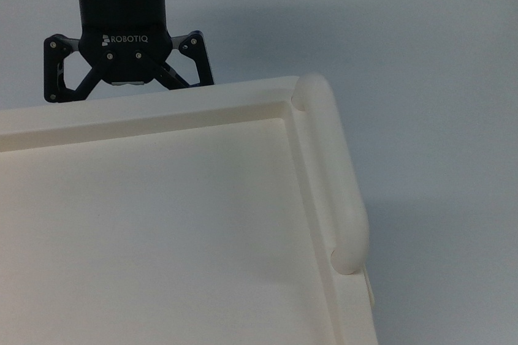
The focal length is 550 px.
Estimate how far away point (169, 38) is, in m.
0.48
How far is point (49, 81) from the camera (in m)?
0.49
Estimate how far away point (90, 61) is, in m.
0.49
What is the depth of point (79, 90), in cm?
49.6
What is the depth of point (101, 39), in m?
0.48
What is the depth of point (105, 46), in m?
0.48
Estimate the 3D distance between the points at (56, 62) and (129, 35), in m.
0.07
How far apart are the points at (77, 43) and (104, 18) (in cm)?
5.1
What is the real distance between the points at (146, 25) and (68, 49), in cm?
7.8
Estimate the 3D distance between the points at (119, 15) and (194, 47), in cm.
7.2
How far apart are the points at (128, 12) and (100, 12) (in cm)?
2.3
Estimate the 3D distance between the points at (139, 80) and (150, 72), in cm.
1.9
